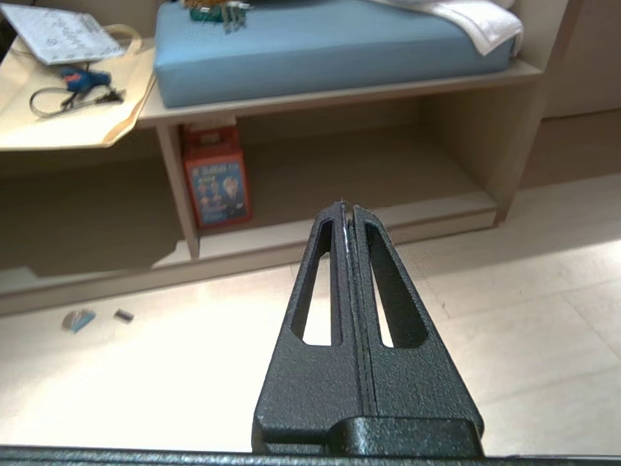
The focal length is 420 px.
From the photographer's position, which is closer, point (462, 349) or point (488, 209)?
point (462, 349)

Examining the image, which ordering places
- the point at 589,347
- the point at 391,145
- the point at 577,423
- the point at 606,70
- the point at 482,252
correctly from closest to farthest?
the point at 577,423, the point at 589,347, the point at 482,252, the point at 391,145, the point at 606,70

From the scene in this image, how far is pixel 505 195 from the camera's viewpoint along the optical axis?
109.2cm

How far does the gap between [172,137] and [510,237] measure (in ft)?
2.916

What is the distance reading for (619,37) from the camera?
4.891 feet

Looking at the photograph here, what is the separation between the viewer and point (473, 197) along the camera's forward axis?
3.713 ft

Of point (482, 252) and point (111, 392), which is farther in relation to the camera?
point (482, 252)

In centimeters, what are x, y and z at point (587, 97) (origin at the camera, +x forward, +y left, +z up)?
(162.5, -108.0, 52.9)

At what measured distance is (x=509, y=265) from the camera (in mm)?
1044

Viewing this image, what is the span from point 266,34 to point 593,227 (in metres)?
1.004

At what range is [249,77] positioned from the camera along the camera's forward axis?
2.478 ft

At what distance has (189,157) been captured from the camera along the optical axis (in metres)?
0.937

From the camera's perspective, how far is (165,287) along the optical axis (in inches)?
39.02

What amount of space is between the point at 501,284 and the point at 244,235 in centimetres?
62.8

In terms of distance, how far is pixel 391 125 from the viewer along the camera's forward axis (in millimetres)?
1429

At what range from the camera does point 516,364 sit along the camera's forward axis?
83.2cm

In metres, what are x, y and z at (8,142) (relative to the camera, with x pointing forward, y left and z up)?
(0.666, 0.485, 0.146)

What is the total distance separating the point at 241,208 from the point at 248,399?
455 millimetres

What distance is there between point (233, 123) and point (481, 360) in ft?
2.536

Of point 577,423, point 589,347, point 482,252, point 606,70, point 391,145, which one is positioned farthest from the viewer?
point 606,70

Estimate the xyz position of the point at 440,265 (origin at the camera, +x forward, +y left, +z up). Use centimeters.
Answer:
(105.0, -32.7, -8.1)

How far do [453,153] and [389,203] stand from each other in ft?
1.071

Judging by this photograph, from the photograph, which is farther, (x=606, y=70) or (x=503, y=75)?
(x=606, y=70)
